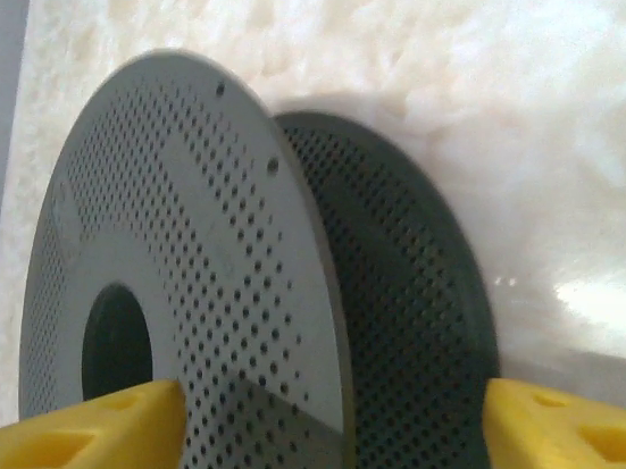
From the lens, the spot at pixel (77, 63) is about 39.9 centimetres away.
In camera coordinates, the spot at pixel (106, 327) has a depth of 16.2 centimetres.
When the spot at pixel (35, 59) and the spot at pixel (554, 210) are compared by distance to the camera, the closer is the spot at pixel (554, 210).
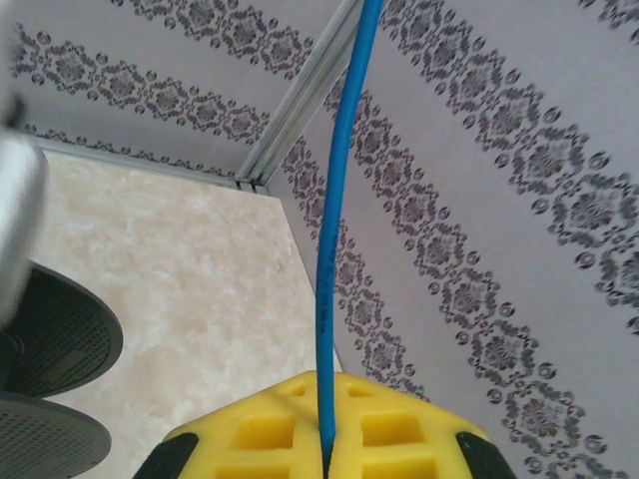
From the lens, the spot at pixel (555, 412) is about 32.4 centimetres away.
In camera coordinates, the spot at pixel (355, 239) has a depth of 52.6 centimetres.
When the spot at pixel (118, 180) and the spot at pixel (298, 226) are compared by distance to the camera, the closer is the spot at pixel (118, 180).
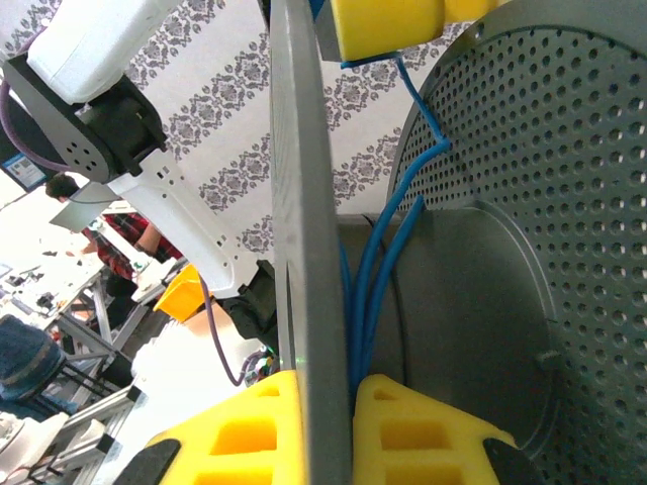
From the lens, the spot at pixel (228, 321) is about 84.8 centimetres away.
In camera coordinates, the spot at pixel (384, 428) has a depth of 6.9 centimetres.
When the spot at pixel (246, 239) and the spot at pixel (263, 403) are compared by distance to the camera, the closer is the spot at pixel (263, 403).
